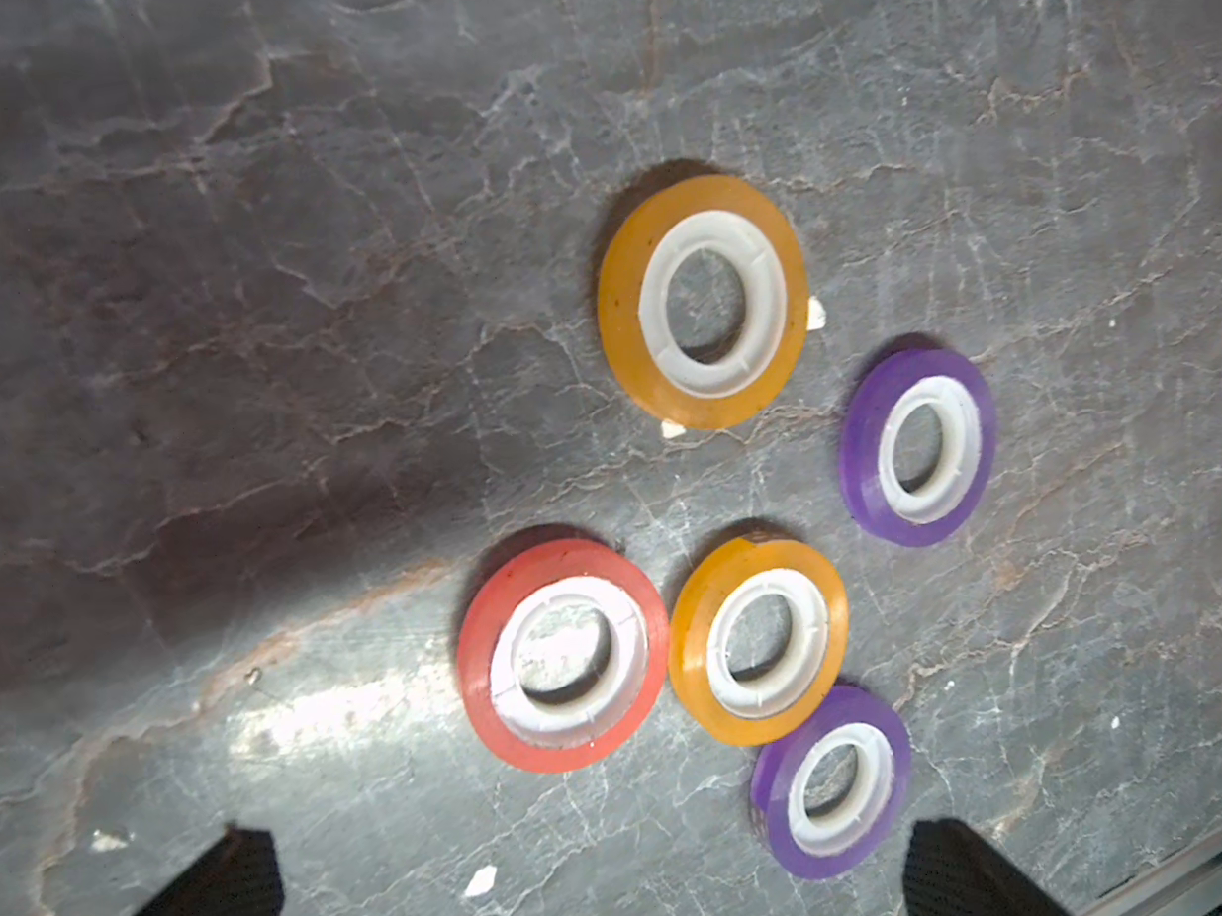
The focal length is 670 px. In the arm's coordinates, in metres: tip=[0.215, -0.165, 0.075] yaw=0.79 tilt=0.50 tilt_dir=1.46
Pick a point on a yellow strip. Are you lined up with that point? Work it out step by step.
Yellow strip: pixel (710, 193)
Spot straight below the gripper: (489, 676)
Offset right in the image ≈ 0.053 m
Offset up in the image ≈ 0.100 m
Image right, in the arm's axes = (cos(yaw), sin(yaw)) = (cos(0.79), sin(0.79)) = (0.704, 0.710)
Image up, in the arm's axes = (-sin(yaw), cos(yaw)) = (-0.710, 0.704)
Move = offset right * image right + offset up * image up = 0.053 * (0.704, 0.710) + 0.100 * (-0.710, 0.704) = (-0.034, 0.108) m
Target = tip + move = (0.215, -0.165) + (-0.034, 0.108) = (0.181, -0.057) m
Length of the move = sqrt((-0.034)^2 + 0.108^2) = 0.113 m
Lined up (within 0.02 m)? 0.113 >= 0.02, so no
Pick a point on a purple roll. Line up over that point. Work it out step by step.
Purple roll: pixel (921, 378)
Spot straight below the gripper: (489, 676)
Offset right in the image ≈ 0.123 m
Offset up in the image ≈ 0.060 m
Image right, in the arm's axes = (cos(yaw), sin(yaw)) = (cos(0.79), sin(0.79)) = (0.704, 0.710)
Image up, in the arm's axes = (-sin(yaw), cos(yaw)) = (-0.710, 0.704)
Move = offset right * image right + offset up * image up = 0.123 * (0.704, 0.710) + 0.060 * (-0.710, 0.704) = (0.044, 0.130) m
Target = tip + move = (0.215, -0.165) + (0.044, 0.130) = (0.259, -0.035) m
Length of the move = sqrt(0.044^2 + 0.130^2) = 0.137 m
Already lined up (within 0.02 m)? 0.137 >= 0.02, so no
